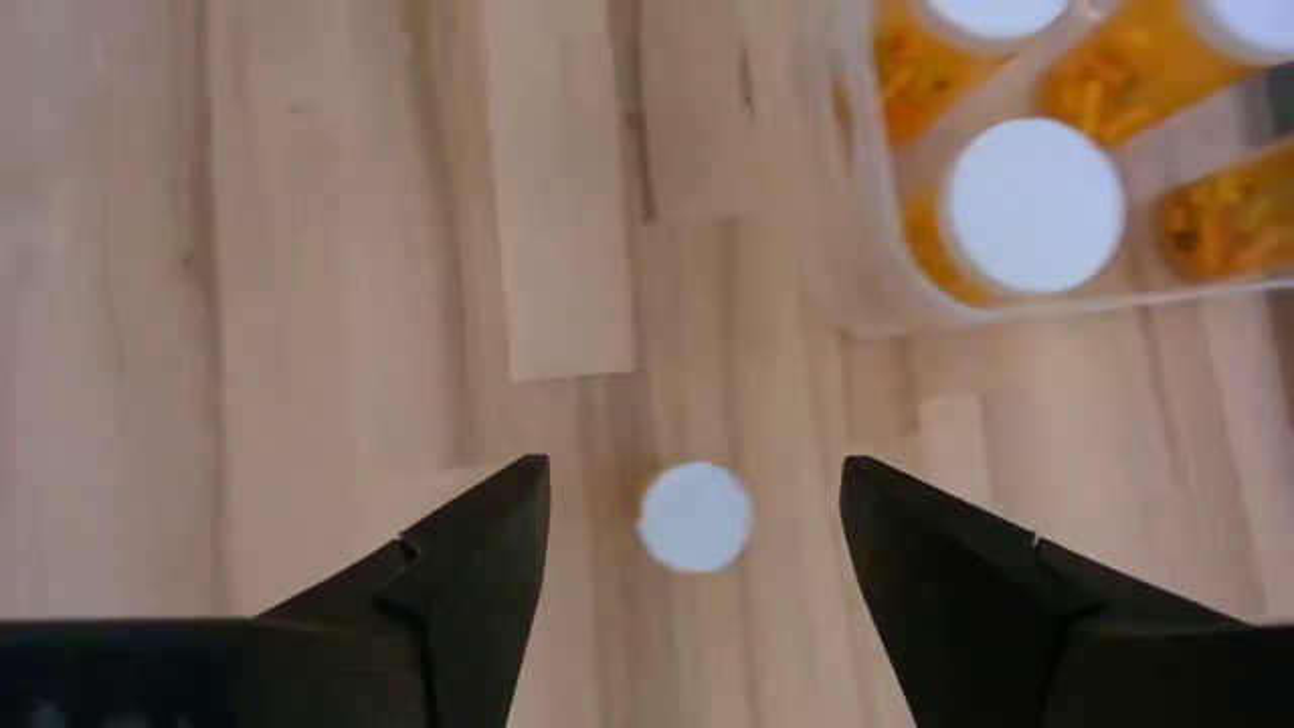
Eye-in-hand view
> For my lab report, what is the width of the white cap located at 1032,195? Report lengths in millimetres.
47 millimetres
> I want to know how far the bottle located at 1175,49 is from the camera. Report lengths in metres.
0.19 metres
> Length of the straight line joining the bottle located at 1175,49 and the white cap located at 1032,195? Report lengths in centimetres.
8 centimetres
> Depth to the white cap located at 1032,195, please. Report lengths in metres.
0.16 metres
